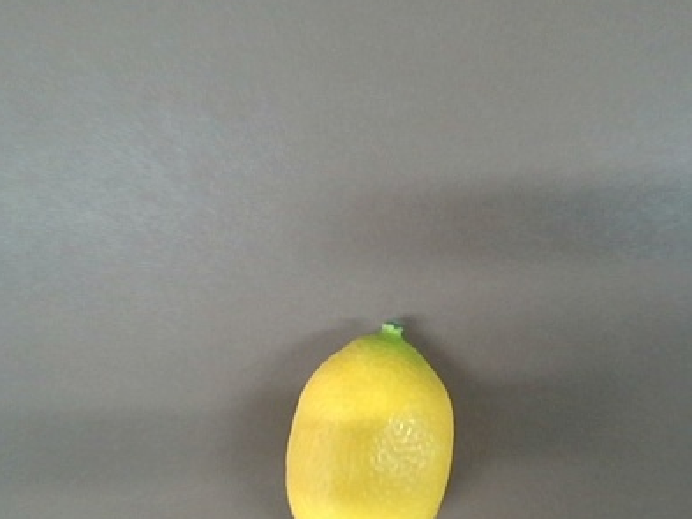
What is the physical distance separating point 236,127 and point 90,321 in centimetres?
10.1

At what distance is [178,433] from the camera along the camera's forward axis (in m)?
0.291

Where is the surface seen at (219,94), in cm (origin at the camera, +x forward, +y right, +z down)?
(28.1, -5.1, -6.6)

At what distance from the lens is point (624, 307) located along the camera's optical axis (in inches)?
11.30

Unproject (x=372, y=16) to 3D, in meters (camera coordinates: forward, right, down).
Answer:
(0.279, 0.011, -0.096)

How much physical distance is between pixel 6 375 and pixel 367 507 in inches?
6.52

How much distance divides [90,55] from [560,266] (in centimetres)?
20.9

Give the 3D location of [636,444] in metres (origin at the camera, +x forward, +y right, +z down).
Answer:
(0.291, 0.128, 0.081)

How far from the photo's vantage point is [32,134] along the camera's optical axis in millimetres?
282

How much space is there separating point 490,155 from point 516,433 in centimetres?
11.9

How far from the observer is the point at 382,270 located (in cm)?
28.6

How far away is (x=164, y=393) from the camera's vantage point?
0.950 ft

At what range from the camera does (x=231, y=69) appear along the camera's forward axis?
0.921 ft

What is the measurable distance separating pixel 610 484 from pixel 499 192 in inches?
5.46

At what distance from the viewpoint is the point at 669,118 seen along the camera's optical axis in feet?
0.924

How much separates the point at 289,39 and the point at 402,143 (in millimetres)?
60

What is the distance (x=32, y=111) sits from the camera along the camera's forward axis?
28.2cm

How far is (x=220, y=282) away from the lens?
0.286 m
